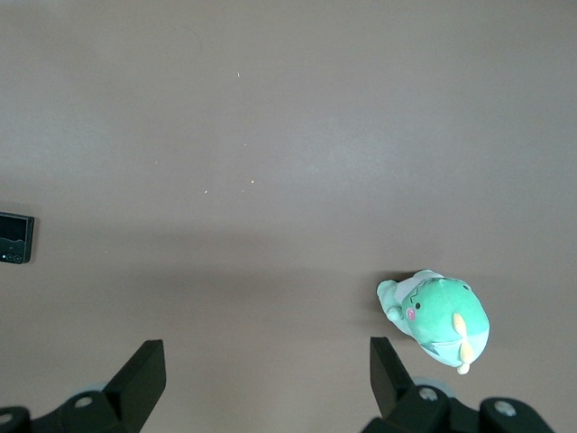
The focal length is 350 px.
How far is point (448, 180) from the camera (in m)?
0.589
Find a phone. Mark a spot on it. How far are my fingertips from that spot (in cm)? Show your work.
Where the fingertips would meet: at (267, 345), depth ≈ 16.4 cm
Phone: at (15, 238), depth ≈ 59.5 cm
Ahead = object depth - fingertip depth = 59.5 - 16.4 = 43.1 cm
Right of the fingertips ≈ -46.3 cm
Down from the fingertips ≈ -2.4 cm
Distance = √(ahead² + right² + down²) = √(43.1² + (-46.3)² + (-2.4)²) = 63.3 cm
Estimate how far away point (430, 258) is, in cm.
60.1
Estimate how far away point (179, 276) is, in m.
0.610
